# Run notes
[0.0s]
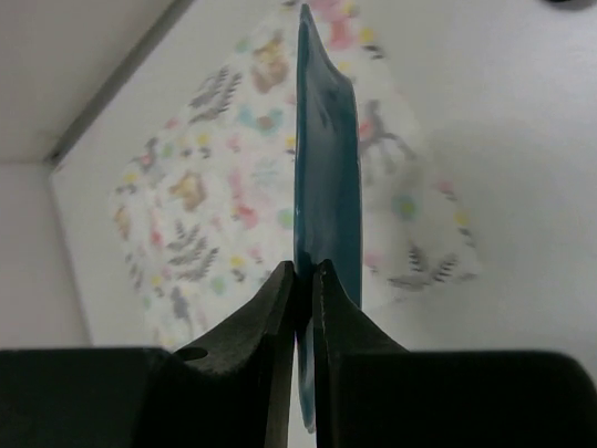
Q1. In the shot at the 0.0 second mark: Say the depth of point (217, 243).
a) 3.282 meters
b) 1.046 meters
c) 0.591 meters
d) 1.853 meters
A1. c)

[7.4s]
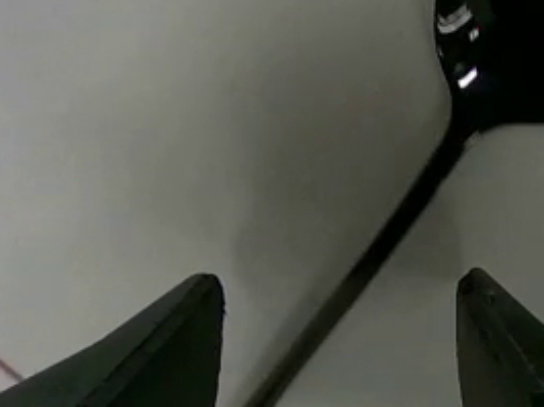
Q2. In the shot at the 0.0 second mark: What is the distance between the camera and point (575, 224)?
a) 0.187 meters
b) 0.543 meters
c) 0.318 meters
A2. c)

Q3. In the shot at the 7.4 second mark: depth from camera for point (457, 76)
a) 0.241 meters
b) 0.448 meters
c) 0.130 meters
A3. c)

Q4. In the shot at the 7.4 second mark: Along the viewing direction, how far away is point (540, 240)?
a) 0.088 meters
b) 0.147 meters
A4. b)

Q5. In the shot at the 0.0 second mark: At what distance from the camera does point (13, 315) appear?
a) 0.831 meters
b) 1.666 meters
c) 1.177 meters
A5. a)

